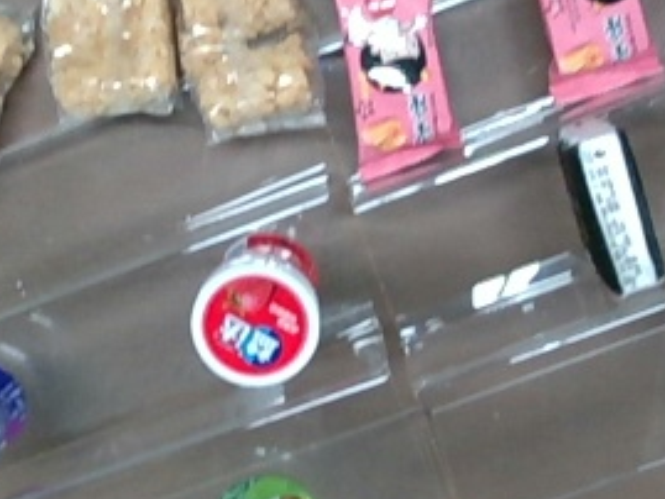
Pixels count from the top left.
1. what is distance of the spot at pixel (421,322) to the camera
57.9 centimeters
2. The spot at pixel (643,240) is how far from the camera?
42.5 centimeters
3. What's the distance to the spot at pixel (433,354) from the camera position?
57.8 centimeters
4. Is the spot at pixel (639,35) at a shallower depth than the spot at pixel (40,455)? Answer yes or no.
yes
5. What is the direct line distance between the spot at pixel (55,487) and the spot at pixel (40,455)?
14.5 centimeters
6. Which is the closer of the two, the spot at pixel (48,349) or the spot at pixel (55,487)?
the spot at pixel (55,487)
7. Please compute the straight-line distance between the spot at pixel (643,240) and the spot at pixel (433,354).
18.4 centimeters
